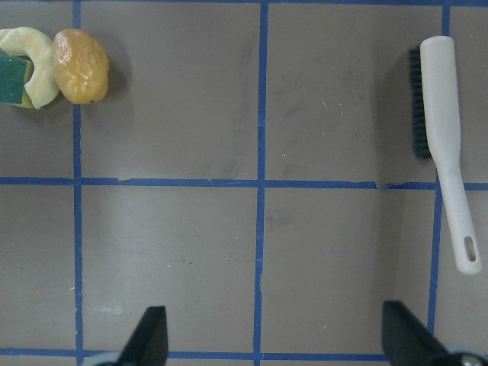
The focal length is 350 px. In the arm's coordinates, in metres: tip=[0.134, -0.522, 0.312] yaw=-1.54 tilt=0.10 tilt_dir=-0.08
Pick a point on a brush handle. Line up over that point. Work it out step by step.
Brush handle: at (438, 60)
Going straight down, the gripper lands at: (254, 227)
Gap right in the picture ≈ 0.214 m
Gap up in the picture ≈ 0.194 m
Picture right, in the arm's axes = (cos(yaw), sin(yaw)) = (cos(-1.54), sin(-1.54)) = (0.031, -1.000)
Picture up, in the arm's axes = (-sin(yaw), cos(yaw)) = (1.000, 0.031)
Move = gap right · picture right + gap up · picture up = 0.214 · (0.031, -1.000) + 0.194 · (1.000, 0.031) = (0.201, -0.208) m
Target = tip + move = (0.134, -0.522) + (0.201, -0.208) = (0.335, -0.730) m
Length of the move = √(0.201² + (-0.208)²) = 0.289 m
Lined up before moving (within 0.02 m)? 0.289 ≥ 0.02, so no
